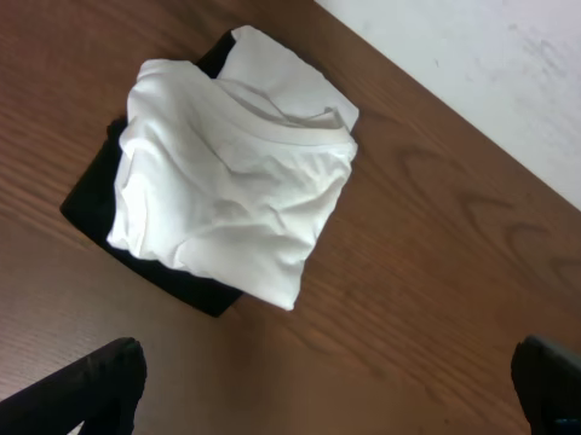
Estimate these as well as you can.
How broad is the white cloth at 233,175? 18.0 cm.
